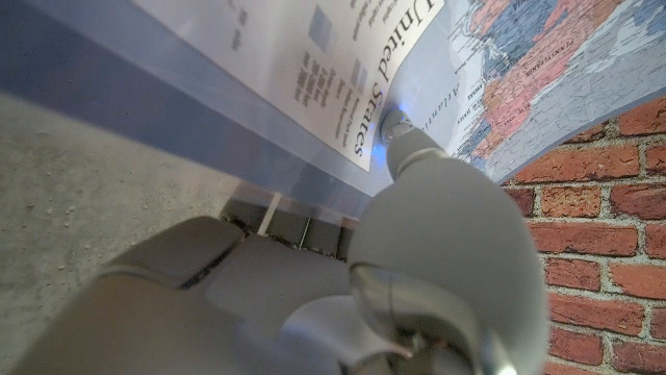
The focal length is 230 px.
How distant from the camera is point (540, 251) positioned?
0.483 meters

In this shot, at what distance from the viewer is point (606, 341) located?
446 mm

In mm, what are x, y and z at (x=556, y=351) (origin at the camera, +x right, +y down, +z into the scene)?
(455, 299, 481)

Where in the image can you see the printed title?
(388, 73)

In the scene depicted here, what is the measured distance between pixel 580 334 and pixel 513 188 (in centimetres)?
29.3

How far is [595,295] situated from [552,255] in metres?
0.092

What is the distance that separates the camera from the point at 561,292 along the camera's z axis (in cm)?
47.1

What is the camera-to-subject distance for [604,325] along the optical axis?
17.54 inches

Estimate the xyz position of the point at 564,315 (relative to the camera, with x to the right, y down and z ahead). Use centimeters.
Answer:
(46.2, 22.4, 47.1)

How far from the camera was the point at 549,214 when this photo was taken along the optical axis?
47.3 centimetres

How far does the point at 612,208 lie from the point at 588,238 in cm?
6.1

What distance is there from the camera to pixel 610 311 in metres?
0.440

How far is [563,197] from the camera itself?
462 mm

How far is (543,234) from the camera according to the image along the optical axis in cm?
47.9

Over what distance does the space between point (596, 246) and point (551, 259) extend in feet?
0.241
